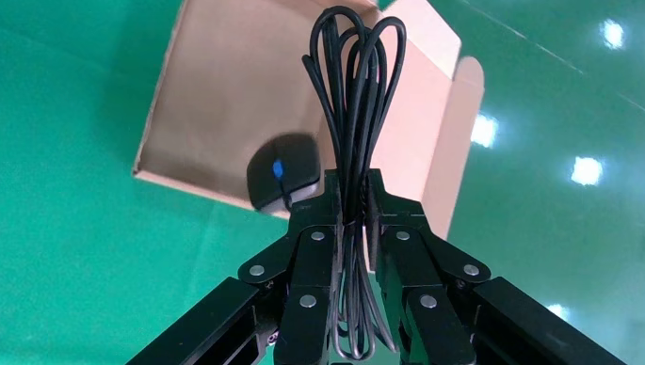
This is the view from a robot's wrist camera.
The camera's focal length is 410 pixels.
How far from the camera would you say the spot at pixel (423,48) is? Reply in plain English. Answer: About 50.2 cm from the camera.
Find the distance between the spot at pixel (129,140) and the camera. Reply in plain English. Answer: The spot at pixel (129,140) sits about 37.6 cm away.
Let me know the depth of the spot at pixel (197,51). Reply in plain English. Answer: 39.7 cm.
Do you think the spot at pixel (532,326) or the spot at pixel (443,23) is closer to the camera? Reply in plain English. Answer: That would be the spot at pixel (532,326).
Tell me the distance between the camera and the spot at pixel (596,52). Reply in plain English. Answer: Approximately 69.1 cm.
